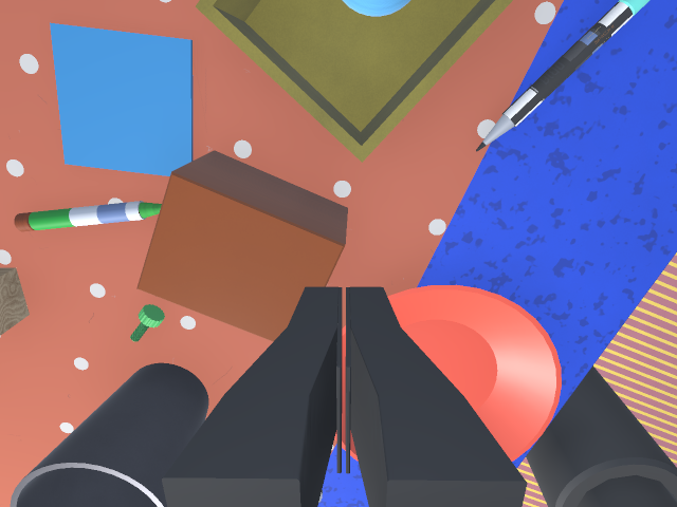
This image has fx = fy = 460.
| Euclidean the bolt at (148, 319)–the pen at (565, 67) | 0.266 meters |
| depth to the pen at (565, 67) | 0.222 meters |
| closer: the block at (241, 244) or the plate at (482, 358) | The block |
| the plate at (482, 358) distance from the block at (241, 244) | 0.174 meters |
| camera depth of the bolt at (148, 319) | 0.276 meters |
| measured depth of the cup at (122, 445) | 0.226 meters |
